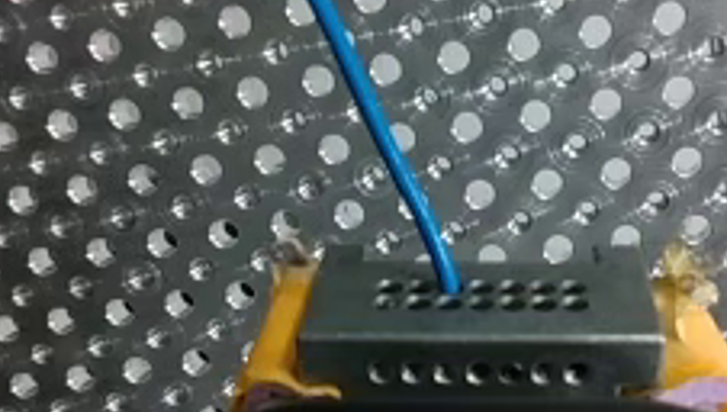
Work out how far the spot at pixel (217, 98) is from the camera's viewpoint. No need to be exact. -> Approx. 29 cm
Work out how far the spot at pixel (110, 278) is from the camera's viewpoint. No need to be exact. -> Approx. 31 cm
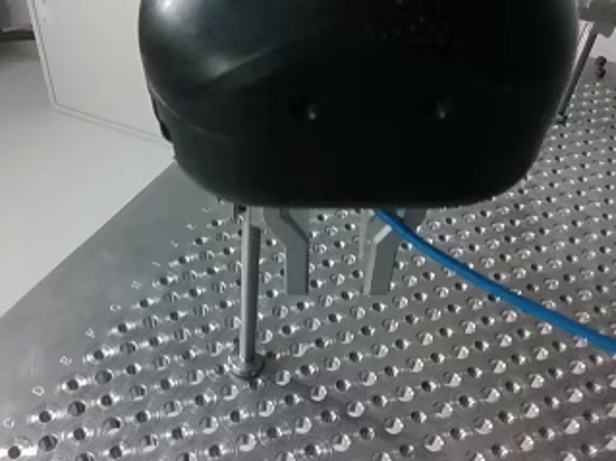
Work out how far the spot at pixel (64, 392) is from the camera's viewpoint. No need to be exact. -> Approx. 28 cm
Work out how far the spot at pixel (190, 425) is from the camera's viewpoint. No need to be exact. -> Approx. 28 cm
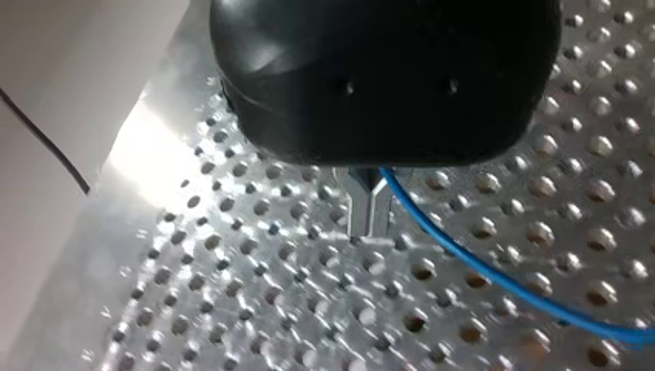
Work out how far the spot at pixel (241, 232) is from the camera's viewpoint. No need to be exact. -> Approx. 22 cm
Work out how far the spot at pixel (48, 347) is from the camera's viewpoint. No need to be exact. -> Approx. 22 cm
